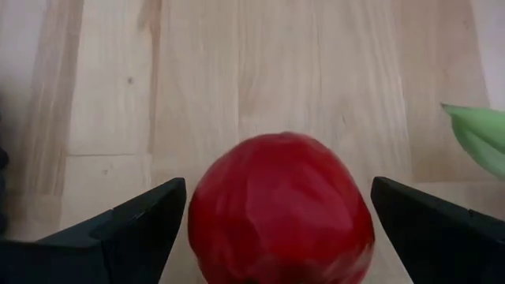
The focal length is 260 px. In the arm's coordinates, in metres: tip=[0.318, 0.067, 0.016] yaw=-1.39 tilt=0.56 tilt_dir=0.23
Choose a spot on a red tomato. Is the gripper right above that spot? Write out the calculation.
Red tomato: pixel (281, 228)
Where the gripper would land: (277, 186)
Gap right in the picture ≈ -0.002 m
Gap up in the picture ≈ -0.014 m
Picture right, in the arm's axes = (cos(yaw), sin(yaw)) = (cos(-1.39), sin(-1.39)) = (0.180, -0.984)
Picture up, in the arm's axes = (-sin(yaw), cos(yaw)) = (0.984, 0.180)
Move = gap right × picture right + gap up × picture up = -0.002 × (0.180, -0.984) + (-0.014) × (0.984, 0.180) = (-0.014, -0.001) m
Goal = tip + move = (0.318, 0.067) + (-0.014, -0.001) = (0.304, 0.066) m
Length of the move = √((-0.014)² + (-0.001)²) = 0.014 m
Lined up (within 0.02 m)? 0.014 < 0.02, so yes
